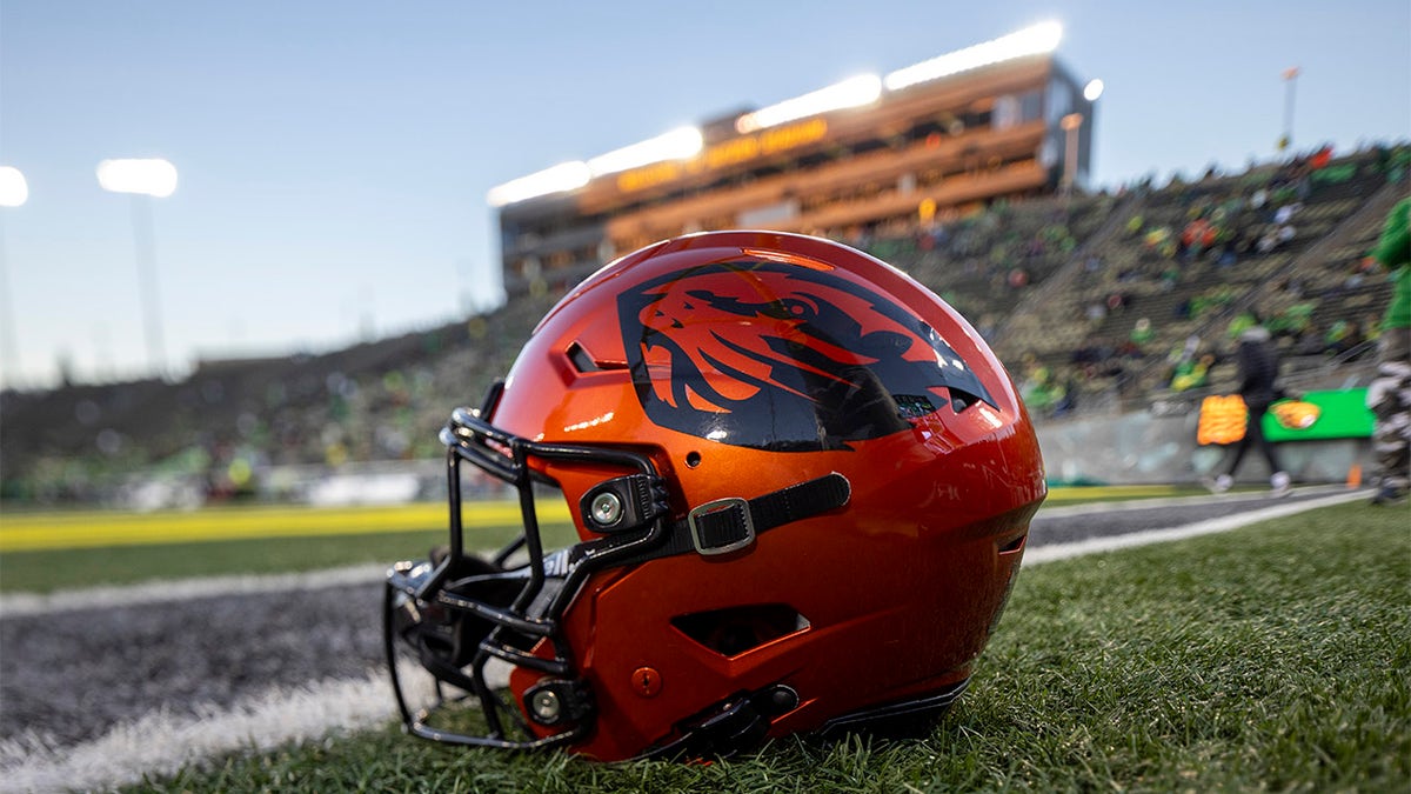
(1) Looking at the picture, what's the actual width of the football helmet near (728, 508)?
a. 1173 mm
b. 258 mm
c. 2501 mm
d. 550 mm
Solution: b
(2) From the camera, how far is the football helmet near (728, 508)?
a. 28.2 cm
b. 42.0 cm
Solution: b
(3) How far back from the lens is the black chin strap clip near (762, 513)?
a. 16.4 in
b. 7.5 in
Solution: a
